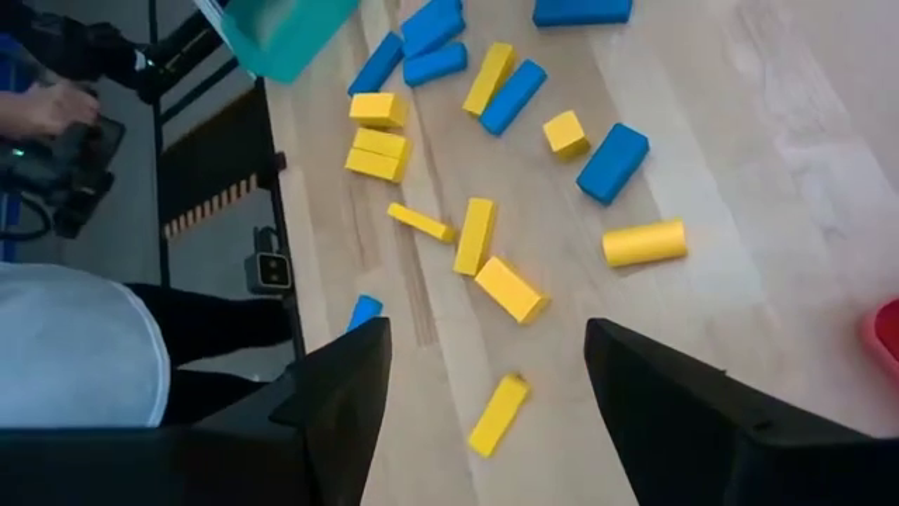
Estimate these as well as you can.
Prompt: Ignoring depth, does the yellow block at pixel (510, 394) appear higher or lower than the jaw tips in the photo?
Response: Lower.

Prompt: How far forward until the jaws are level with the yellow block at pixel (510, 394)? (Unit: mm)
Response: About 241 mm.

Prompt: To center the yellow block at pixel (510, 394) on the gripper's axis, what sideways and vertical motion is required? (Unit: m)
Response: 0.042 m to the right and 0.203 m down.

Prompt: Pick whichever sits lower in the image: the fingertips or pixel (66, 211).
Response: The fingertips.

